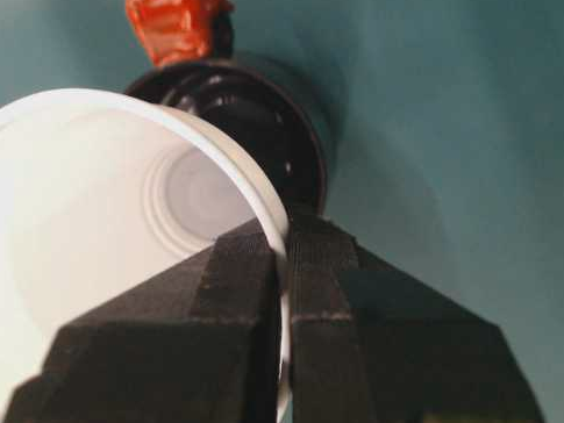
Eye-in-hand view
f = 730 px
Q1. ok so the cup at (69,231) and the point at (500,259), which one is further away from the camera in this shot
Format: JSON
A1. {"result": "point at (500,259)"}

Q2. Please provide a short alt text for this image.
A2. A wrist-camera view shows a white cup close to dark gripper fingers, with a dark round container and a reddish-orange object behind it on a teal surface.

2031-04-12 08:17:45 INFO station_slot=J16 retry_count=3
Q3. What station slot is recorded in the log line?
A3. J16

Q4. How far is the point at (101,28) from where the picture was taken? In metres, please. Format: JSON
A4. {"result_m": 0.284}

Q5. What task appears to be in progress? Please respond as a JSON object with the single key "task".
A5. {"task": "handling a white cup with a gripper"}

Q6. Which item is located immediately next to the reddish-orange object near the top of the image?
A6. The dark round container is immediately next to the reddish-orange object.

